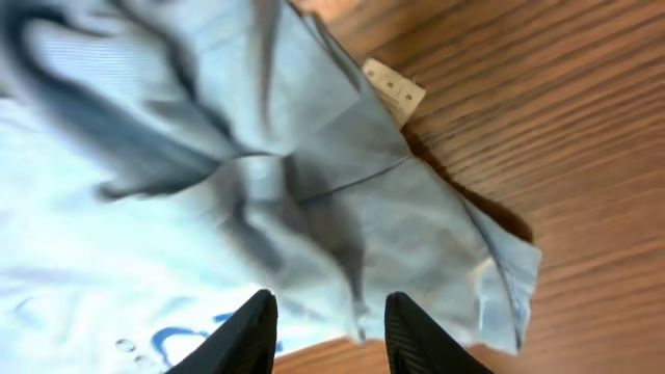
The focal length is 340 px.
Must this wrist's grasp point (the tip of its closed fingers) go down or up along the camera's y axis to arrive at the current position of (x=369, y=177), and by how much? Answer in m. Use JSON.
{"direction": "up", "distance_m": 0.039}

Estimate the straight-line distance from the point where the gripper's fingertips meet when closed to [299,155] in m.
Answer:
0.07

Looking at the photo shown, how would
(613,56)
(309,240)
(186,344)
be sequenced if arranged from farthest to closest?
(186,344) > (309,240) > (613,56)

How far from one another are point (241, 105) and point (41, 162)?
0.11 metres

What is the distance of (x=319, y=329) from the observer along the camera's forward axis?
202 mm

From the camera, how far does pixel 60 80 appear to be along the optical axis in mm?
141

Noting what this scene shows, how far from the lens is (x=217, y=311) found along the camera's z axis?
205 millimetres

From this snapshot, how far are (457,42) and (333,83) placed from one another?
4.7 cm

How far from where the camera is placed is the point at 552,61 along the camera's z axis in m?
0.12

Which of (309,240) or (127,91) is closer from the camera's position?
(127,91)

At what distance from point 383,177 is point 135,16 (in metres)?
0.12

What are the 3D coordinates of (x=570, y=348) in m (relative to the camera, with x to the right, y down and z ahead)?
(0.139, 0.094, 0.192)

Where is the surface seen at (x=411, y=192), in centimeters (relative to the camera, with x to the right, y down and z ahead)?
(3.6, 0.3, 14.7)

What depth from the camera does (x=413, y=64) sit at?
0.412 feet

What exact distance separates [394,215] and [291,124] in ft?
0.20

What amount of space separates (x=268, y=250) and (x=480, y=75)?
12.1 centimetres

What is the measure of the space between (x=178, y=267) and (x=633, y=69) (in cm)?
22.1

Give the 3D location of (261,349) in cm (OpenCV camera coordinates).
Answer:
(-1.6, 3.9, 8.0)

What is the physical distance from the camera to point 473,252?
0.16 m

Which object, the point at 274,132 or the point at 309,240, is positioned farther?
the point at 309,240

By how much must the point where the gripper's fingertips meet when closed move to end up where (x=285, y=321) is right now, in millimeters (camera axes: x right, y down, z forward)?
(-26, 45, 103)

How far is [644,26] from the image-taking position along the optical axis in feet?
0.36

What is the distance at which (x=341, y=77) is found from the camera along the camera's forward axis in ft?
0.42

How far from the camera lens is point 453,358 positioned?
2.29 inches

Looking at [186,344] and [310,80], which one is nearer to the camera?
[310,80]

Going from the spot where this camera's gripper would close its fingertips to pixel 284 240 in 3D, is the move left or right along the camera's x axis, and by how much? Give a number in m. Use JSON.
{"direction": "left", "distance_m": 0.022}

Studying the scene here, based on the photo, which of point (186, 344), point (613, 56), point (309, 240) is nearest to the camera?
point (613, 56)
